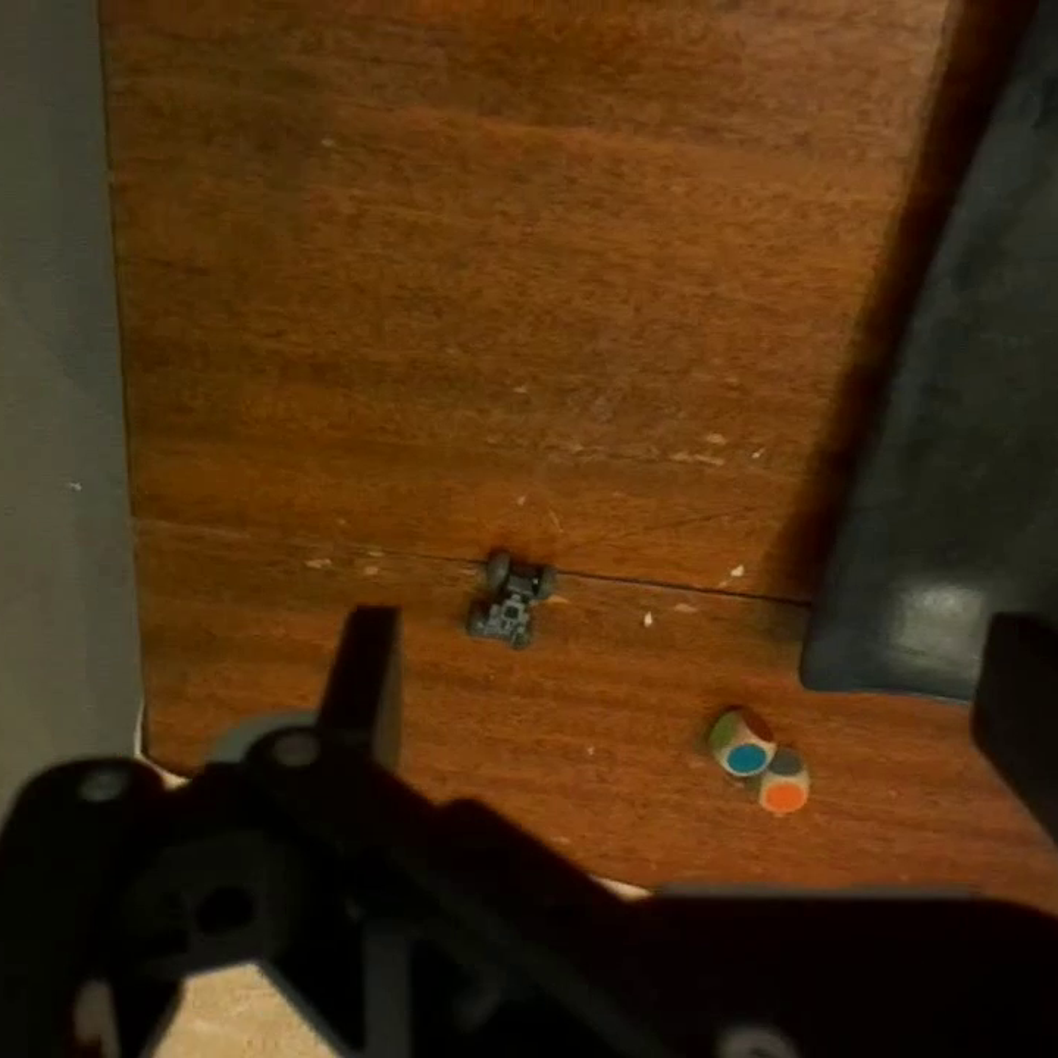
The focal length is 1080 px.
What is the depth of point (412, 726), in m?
0.462
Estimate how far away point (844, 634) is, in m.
0.386
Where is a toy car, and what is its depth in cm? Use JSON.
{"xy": [512, 607], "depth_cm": 41.1}
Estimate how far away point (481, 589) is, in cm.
42.3
